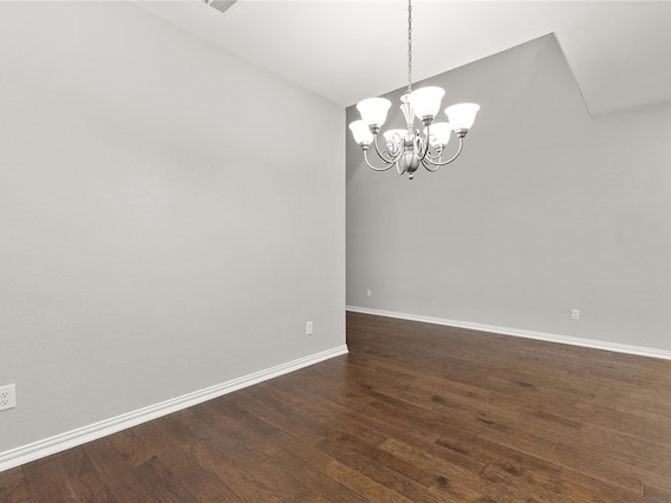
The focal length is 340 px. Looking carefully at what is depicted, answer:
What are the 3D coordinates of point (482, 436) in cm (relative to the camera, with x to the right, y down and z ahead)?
(90, 113, 208)

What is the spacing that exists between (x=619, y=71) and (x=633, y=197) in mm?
1490

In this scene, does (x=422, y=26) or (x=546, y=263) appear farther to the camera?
(x=546, y=263)

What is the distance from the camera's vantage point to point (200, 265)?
2.63 metres

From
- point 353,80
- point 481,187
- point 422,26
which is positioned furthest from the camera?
point 481,187

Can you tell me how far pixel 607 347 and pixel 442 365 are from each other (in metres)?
2.08

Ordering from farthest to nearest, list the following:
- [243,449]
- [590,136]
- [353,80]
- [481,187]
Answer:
[481,187] → [590,136] → [353,80] → [243,449]

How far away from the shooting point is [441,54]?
2710 mm

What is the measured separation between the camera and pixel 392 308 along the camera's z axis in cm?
575

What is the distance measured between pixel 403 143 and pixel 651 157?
10.7ft

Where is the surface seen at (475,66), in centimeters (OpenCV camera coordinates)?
(180, -236, 434)

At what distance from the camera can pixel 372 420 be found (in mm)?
2290

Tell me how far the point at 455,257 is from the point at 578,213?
161 centimetres

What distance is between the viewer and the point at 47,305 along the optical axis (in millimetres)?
1980

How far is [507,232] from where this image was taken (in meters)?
4.55

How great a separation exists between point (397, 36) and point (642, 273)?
11.7 ft

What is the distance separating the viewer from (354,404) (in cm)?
254

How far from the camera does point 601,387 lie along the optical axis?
2.77 meters

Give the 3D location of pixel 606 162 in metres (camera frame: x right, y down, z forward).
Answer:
(3.07, -1.01, 3.79)

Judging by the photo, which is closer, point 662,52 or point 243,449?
point 243,449

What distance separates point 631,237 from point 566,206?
729 millimetres

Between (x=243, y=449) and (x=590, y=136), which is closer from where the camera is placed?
(x=243, y=449)

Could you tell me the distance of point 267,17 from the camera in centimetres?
236
